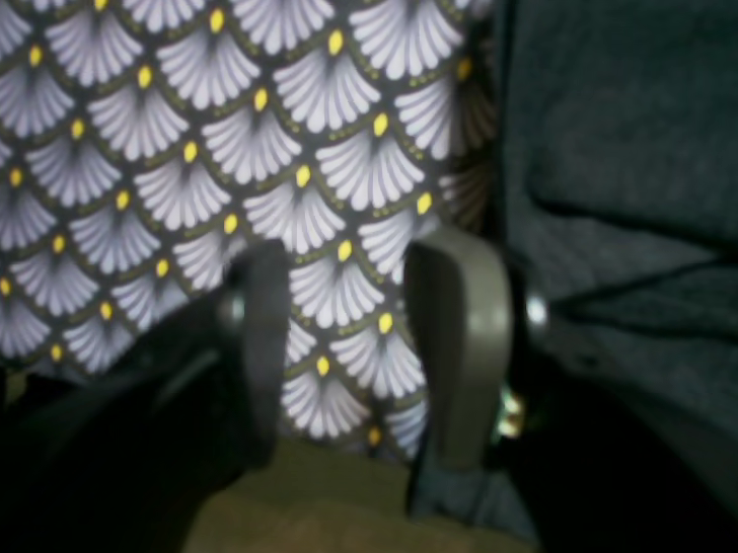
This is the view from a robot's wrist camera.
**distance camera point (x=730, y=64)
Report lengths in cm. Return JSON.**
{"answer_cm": 15}

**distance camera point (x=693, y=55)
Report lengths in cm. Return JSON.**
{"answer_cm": 15}

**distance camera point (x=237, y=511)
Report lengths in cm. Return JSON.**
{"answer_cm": 110}

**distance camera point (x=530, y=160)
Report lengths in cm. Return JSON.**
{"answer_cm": 14}

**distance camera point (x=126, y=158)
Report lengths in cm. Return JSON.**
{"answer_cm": 18}

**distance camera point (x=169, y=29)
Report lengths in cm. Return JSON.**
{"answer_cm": 17}

